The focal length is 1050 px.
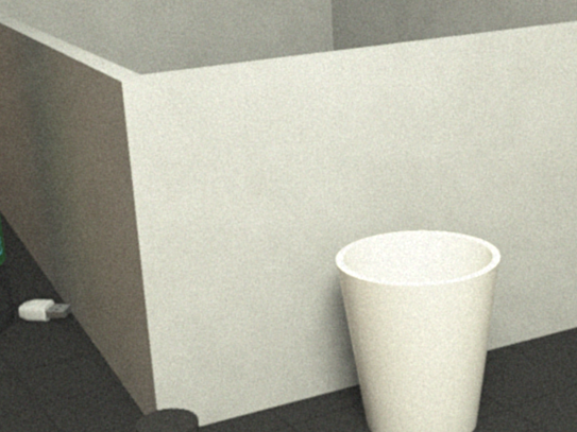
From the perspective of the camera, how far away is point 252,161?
486 millimetres

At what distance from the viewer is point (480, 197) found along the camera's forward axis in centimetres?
54.4

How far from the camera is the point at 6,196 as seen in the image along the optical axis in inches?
33.29

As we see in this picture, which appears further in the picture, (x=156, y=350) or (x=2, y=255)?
(x=2, y=255)

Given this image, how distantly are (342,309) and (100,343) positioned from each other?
152mm

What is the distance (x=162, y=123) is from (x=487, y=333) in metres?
0.17

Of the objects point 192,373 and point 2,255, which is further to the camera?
point 2,255

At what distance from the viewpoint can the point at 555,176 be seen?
22.08 inches

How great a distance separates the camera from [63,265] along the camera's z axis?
66.3 centimetres

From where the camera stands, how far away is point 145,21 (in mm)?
1050

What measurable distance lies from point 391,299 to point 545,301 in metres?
0.16

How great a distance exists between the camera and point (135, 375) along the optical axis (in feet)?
1.73

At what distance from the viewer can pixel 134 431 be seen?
1.667 ft

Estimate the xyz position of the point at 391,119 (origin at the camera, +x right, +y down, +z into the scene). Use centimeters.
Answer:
(5.0, -4.7, 51.1)

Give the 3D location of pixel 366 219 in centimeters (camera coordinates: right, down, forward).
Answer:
(3.8, 0.2, 51.9)

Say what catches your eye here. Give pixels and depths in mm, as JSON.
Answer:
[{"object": "cup", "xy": [420, 331], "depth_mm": 451}, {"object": "plug", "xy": [43, 310], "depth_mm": 646}]

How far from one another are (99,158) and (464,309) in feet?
0.63
